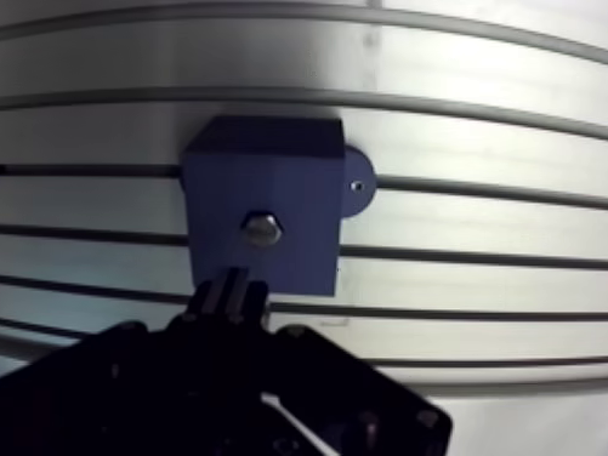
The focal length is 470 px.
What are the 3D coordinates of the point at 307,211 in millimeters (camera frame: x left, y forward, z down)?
(-2, 215, -8)

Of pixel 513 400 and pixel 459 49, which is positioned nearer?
pixel 459 49

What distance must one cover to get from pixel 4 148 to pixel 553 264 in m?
0.409

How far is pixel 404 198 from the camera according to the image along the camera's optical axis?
285mm

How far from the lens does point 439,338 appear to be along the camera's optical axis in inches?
13.25

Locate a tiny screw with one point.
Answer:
(353,187)

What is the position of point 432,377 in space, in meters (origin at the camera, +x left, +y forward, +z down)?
(-0.105, 0.358, 0.123)

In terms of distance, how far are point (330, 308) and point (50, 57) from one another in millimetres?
261

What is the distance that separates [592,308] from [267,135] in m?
0.286

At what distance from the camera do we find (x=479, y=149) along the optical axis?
0.267 m

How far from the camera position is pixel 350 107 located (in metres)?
0.262

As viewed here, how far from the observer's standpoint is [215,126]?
24.3cm

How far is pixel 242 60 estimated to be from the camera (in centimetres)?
25.1

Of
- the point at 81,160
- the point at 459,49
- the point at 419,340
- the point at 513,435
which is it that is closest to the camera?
the point at 459,49

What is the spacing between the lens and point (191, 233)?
223 millimetres

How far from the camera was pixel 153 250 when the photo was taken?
0.314m

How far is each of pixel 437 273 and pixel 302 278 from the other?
120 millimetres

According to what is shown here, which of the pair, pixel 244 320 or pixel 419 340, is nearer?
pixel 244 320
